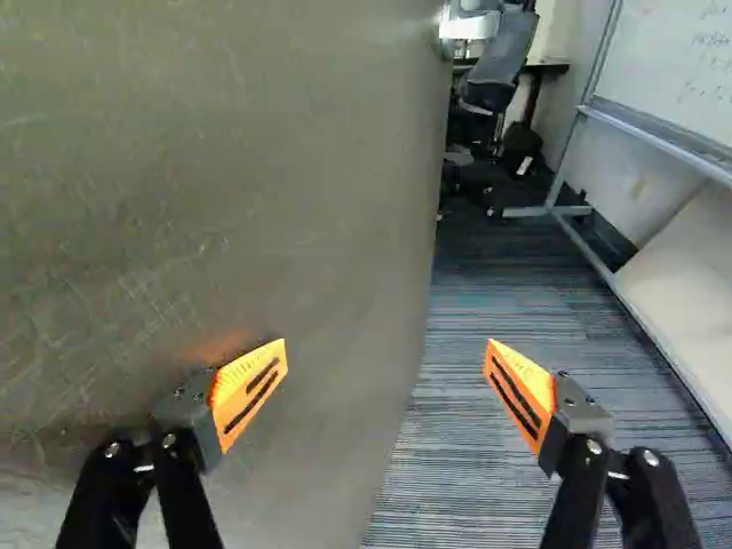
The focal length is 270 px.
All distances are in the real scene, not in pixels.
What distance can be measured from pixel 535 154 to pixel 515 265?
1.332m

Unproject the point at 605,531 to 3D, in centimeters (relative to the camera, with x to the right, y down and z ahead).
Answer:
(60.9, 65.7, 69.2)

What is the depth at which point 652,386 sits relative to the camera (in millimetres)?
963

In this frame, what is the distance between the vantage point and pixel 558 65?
6.234 feet

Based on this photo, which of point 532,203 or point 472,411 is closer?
point 472,411

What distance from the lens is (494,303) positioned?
1.286 meters

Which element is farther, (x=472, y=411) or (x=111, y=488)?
(x=472, y=411)

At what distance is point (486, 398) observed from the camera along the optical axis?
0.969 meters

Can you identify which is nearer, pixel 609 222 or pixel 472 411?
pixel 472 411

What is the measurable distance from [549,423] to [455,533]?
86.2cm

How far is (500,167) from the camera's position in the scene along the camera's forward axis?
8.068 ft

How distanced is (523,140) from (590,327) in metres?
1.776

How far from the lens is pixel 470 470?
2.677ft

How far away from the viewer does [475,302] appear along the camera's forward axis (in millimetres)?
1299

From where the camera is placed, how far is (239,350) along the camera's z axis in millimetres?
161

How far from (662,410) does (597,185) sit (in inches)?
52.14

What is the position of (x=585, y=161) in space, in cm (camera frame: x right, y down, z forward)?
(135.0, -80.0, 174.5)

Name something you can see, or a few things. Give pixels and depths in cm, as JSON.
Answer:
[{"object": "whiteboard", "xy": [674, 74], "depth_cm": 85.9}, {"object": "office chair", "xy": [499, 71], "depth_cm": 143.5}]
